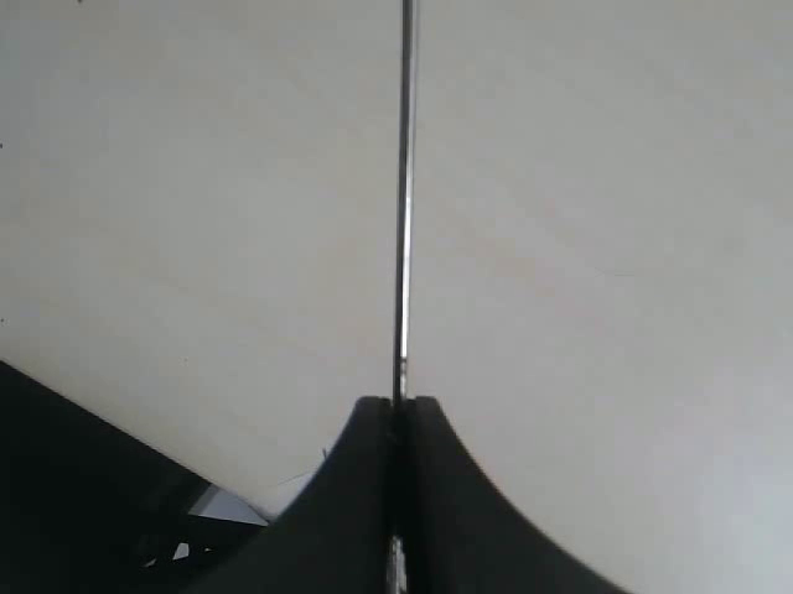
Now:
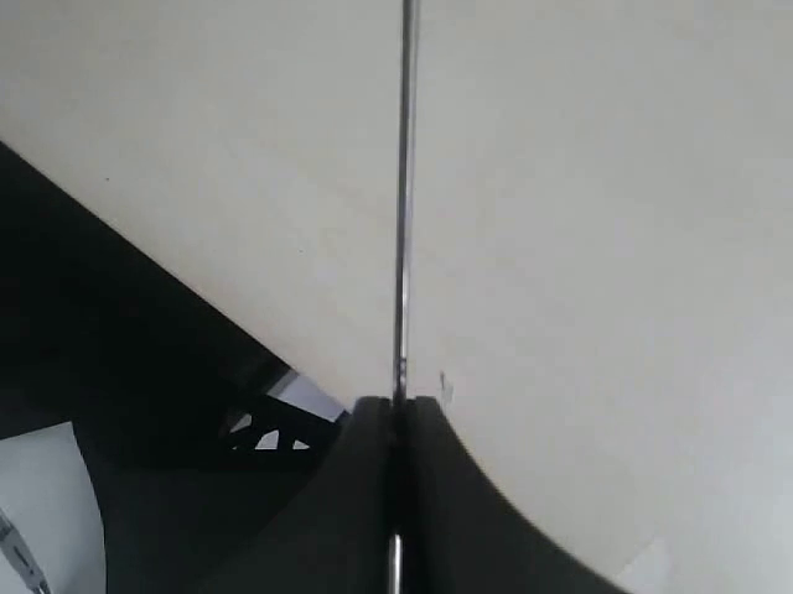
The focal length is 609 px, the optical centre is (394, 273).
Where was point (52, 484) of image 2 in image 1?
out of view
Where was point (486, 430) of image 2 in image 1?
hidden
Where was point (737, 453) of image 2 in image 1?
[575, 474]
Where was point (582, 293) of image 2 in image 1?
[428, 359]
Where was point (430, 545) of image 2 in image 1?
on the gripper
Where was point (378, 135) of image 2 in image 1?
[241, 253]
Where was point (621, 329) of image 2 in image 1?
[463, 384]
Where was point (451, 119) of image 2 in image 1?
[299, 234]
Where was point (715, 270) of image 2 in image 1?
[524, 325]
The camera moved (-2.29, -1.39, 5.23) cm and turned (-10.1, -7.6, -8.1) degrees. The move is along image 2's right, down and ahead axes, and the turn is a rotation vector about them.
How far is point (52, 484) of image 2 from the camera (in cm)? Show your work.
In image 1: out of view, so can't triangulate
Depth by eye ≈ 37.1 cm
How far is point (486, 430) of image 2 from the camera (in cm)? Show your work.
In image 1: hidden, so can't triangulate
Depth by eye ≈ 27.1 cm
